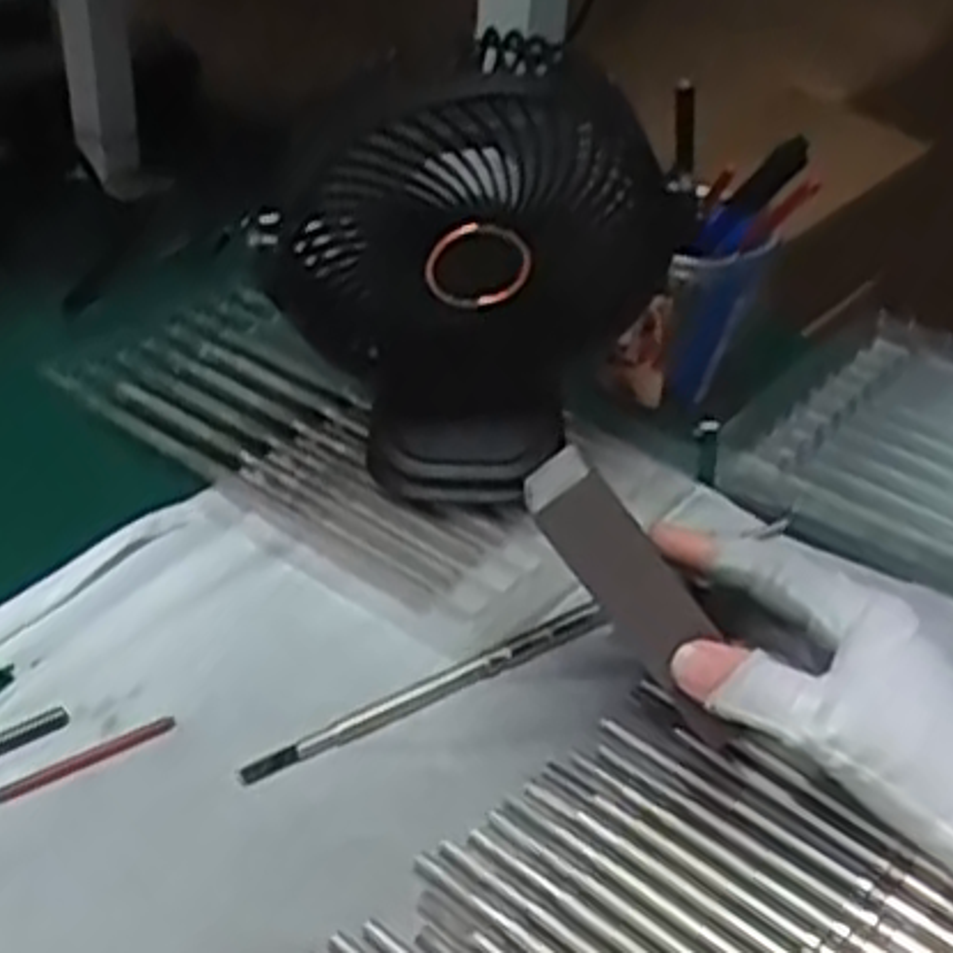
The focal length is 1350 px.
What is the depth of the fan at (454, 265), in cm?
55.7
